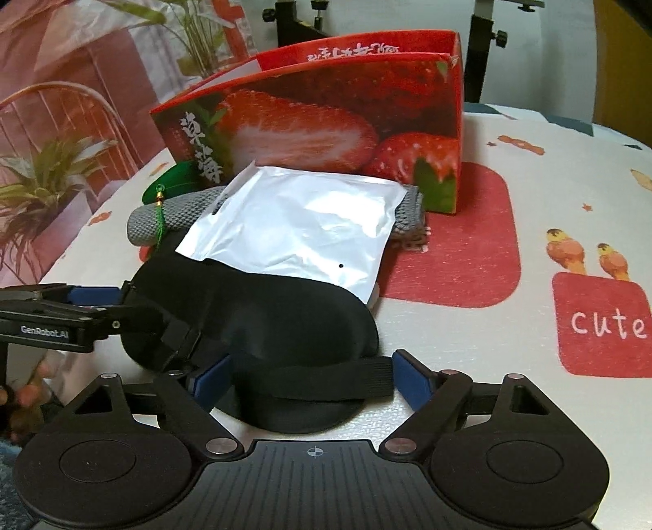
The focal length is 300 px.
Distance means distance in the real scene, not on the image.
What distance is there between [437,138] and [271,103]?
129mm

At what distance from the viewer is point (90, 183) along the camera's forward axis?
44.2 centimetres

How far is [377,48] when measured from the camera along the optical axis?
30.3 centimetres

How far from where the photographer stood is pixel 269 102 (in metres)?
0.209

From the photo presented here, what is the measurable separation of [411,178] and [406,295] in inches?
3.66

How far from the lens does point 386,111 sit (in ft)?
0.588

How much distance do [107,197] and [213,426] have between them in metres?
0.605

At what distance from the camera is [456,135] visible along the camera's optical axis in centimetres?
17.1

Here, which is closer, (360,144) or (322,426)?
(322,426)

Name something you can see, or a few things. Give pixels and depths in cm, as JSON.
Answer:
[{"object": "patterned tablecloth", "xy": [550, 196], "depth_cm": 20.7}, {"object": "white foil pouch", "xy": [298, 228], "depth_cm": 21.0}, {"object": "elastic strap", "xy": [314, 377], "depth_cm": 15.5}]

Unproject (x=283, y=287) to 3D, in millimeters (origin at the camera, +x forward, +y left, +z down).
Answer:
(188, 17, 1)

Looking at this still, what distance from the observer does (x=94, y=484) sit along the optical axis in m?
0.036

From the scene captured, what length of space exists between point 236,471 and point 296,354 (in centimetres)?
11.8

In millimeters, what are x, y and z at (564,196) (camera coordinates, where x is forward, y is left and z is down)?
(202, -237, -83)

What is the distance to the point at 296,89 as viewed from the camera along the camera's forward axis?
192 mm

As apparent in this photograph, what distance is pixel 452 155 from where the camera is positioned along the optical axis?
0.603 ft

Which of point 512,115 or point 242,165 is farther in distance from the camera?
point 512,115
